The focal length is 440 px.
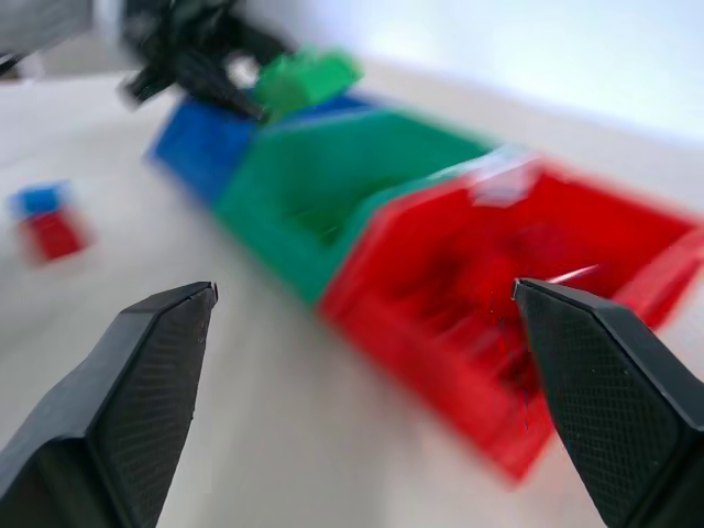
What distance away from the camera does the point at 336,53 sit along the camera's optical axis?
221 mm

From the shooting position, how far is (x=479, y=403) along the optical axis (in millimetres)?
184

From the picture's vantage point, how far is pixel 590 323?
7.3 cm

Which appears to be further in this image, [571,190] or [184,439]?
[571,190]

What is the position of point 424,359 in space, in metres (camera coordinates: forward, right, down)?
(0.203, 0.036, 0.045)

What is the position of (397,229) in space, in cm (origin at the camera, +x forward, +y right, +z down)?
(22.5, 2.7, -1.7)

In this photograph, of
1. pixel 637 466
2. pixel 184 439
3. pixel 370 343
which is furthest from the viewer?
pixel 370 343

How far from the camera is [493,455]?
0.598 ft

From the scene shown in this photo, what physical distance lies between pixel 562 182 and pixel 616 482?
251 millimetres

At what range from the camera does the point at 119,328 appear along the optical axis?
0.230 ft

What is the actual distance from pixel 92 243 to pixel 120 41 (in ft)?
0.462

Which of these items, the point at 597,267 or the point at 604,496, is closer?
the point at 604,496

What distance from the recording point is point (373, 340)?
0.721 ft

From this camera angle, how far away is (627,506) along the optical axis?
64 millimetres

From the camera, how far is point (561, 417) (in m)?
0.082

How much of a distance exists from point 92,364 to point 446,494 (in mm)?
158

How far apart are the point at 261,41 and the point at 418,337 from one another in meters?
0.197

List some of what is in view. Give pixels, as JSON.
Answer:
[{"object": "red bin", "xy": [495, 319]}]
